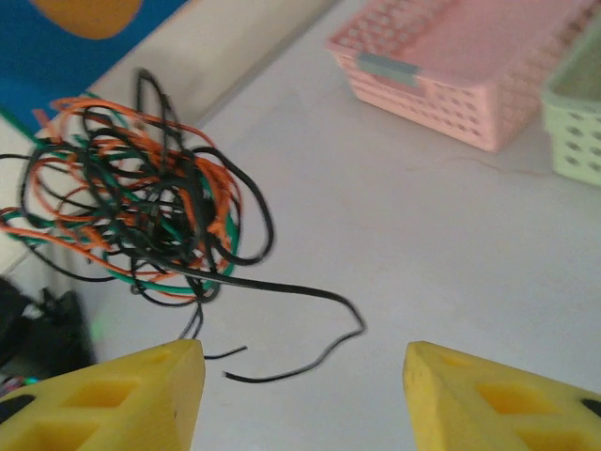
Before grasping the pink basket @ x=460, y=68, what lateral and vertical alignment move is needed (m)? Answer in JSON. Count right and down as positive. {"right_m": 0.170, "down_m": -0.046}
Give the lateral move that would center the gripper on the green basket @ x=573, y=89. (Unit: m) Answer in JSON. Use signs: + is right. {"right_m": 0.187}
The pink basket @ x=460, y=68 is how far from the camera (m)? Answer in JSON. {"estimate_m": 0.396}
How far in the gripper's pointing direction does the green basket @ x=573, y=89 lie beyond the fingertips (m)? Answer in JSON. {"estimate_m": 0.202}
